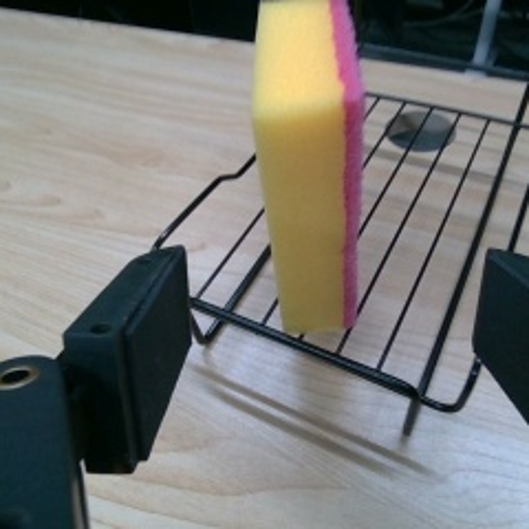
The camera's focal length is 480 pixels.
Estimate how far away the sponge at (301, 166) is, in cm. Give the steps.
Actual size ≈ 2.9 cm
Opposite edges: (258, 166), (360, 166)
Apparent size = 360 - 258 = 102 px
Depth = focal length * actual size / apparent size = 480 * 2.9 / 102 = 13.6 cm
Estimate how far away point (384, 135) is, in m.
0.341
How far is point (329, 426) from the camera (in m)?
0.213
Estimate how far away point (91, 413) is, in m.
0.070
